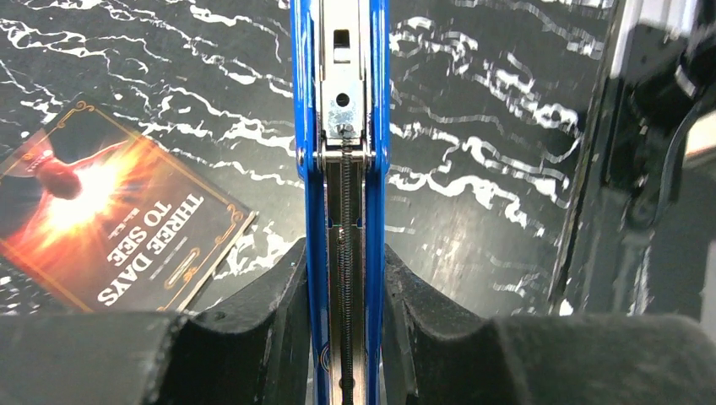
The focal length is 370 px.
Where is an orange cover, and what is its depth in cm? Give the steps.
Pixel: (110, 224)
Edges: (53, 294), (159, 147)
Span in the image = √((159 − 53)² + (294 − 147)²) = 181 px
Actual span ≈ 14.5 cm
Distance = focal length × actual span ÷ span in the image = 370 × 14.5 ÷ 181 = 29.6 cm
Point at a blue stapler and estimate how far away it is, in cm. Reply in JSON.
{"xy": [339, 126], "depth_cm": 10.6}
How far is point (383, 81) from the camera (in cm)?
10.8
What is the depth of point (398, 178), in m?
0.342
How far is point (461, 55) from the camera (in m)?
0.380
